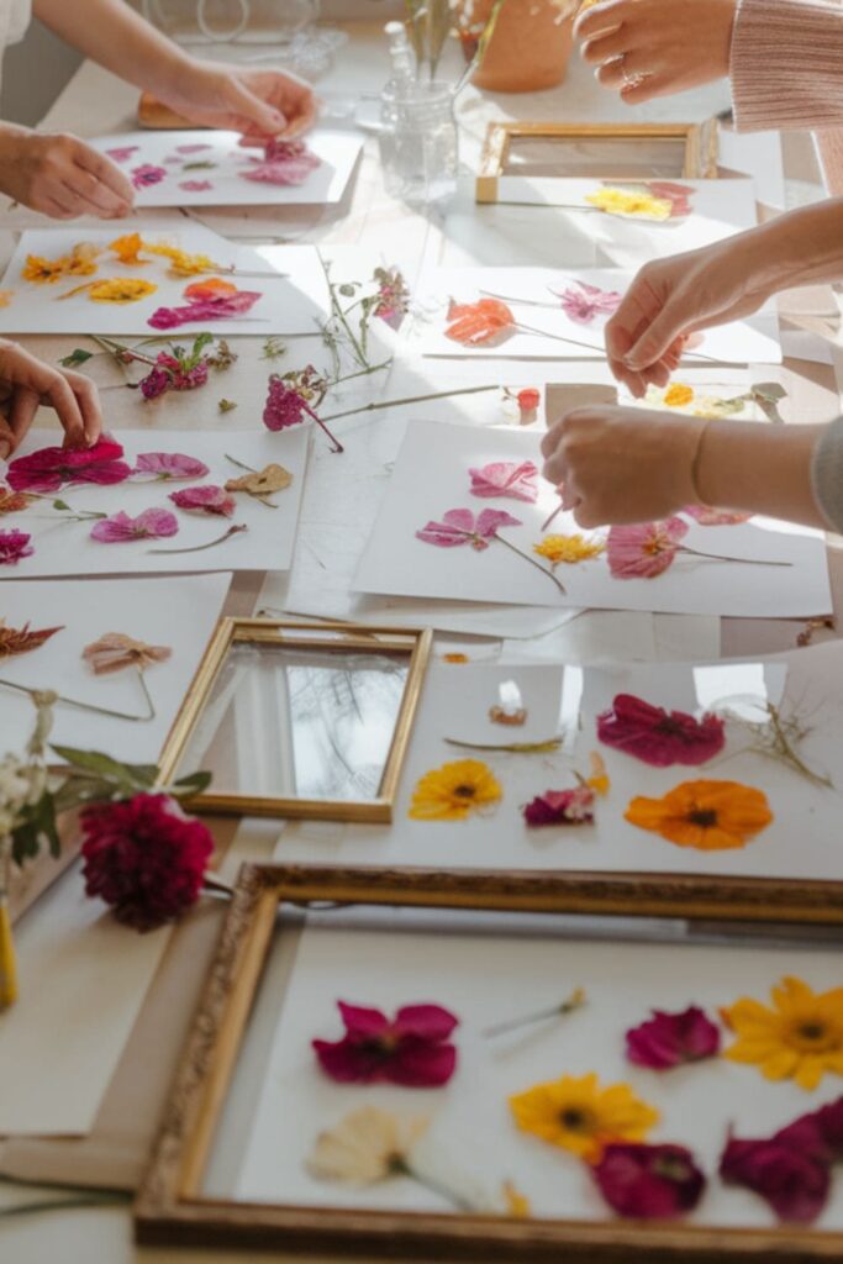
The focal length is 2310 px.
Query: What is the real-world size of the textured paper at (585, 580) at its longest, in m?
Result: Roughly 0.26m.
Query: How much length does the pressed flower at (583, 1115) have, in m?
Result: 0.06m or so.
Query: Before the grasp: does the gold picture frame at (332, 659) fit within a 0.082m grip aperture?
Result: no
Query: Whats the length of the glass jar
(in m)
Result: I'd say 0.10m.
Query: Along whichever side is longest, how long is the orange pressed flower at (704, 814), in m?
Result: I'd guess 0.07m.
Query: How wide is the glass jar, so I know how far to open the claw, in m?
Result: About 0.06m across.
